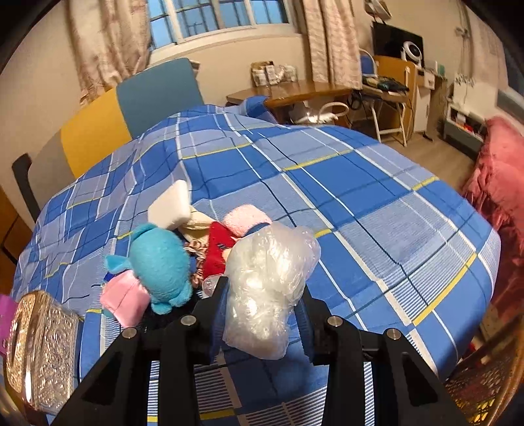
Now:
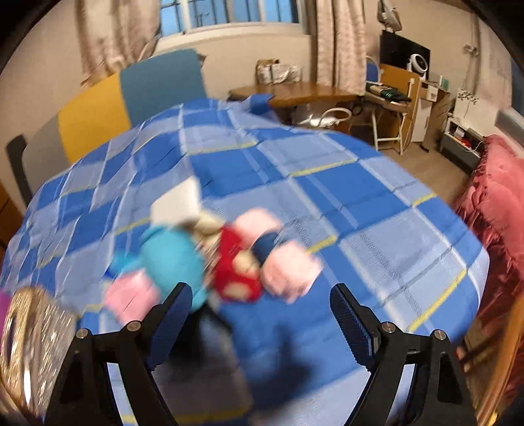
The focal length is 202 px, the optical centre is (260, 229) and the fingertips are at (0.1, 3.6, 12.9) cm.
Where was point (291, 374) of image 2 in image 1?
[282, 372]
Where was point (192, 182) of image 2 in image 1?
[182, 184]
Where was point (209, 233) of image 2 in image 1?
[201, 231]
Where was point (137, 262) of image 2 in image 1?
[125, 264]
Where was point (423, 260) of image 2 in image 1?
[428, 244]
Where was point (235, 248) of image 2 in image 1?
[223, 243]
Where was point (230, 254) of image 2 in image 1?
[219, 250]
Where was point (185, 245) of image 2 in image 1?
[169, 242]
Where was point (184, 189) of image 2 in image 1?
[175, 192]
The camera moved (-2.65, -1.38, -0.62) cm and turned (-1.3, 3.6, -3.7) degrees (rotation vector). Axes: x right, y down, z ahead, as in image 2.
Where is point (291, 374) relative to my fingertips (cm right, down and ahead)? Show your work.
Match in image 1: (282, 372)
Lens distortion: too large to triangulate
Estimated depth ≈ 15.2 cm
Right of the camera ≈ 2.9 cm
Down from the camera ≈ 13.6 cm
From the fingertips = (right, down, depth) - fingertips = (2.9, 13.6, 15.2) - (0.1, 3.6, 12.9) = (2.8, 10.0, 2.3) cm
Between the fingers? no
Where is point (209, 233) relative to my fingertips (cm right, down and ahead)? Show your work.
Match in image 1: (201, 231)
Lens distortion: small
Without the rotation = (201, 231) rotated by (1.3, -3.6, 3.7) degrees = (187, 222)
Disparity in x = 187 - 209 = -22 px
Pixels from centre = 187 - 260 = -73 px
Depth = (focal length · move right - pixels from centre · move ahead) / disparity = (202 · (-2.65) - (-73) · (-0.62)) / (-22) = (-535.3 - 45.26) / (-22) = -580.56 / (-22) = 26.4 cm
Right of the camera = (x - centre x) · depth / focal length = (209 - 260) · 26.4 / 202 = -6.7 cm
Down from the camera = (y - centre y) · depth / focal length = (233 - 229) · 26.4 / 202 = 0.5 cm
From the fingertips = (right, down, depth) - fingertips = (-6.7, 0.5, 26.4) - (0.1, 3.6, 12.9) = (-6.8, -3.1, 13.5) cm
Between the fingers? no
